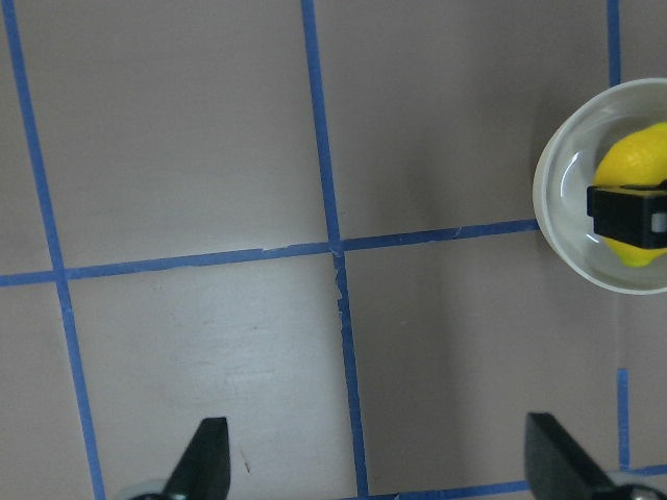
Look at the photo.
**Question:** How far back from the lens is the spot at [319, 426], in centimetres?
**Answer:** 43.4cm, roughly.

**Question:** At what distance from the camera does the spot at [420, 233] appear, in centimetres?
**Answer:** 41.0cm or so.

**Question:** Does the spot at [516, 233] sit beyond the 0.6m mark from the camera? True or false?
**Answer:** False

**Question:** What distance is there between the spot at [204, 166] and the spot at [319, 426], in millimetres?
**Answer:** They're about 249mm apart.

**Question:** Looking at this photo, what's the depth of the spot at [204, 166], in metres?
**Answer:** Looks like 0.402m.

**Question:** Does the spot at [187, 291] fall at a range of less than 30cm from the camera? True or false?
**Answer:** False

